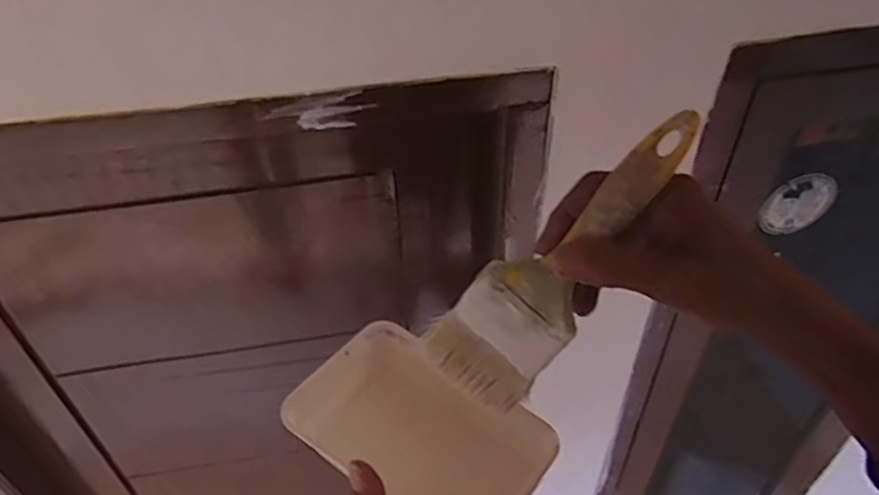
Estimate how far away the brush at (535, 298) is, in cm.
36.4
